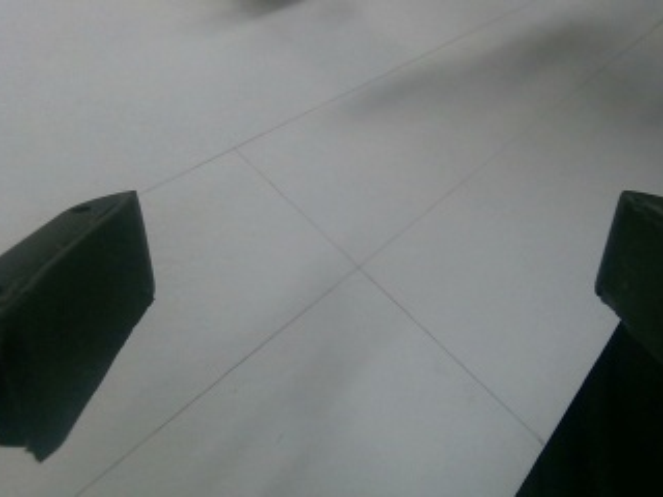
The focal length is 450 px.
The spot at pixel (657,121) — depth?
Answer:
Roughly 337 millimetres.
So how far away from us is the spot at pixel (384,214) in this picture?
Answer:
Roughly 234 millimetres.
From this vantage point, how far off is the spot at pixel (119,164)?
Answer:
Roughly 220 millimetres.
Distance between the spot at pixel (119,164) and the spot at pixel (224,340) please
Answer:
Roughly 105 millimetres.
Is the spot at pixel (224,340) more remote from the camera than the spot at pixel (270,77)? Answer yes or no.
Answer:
No.
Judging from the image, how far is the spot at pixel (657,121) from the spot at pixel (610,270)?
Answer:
Roughly 341 millimetres.
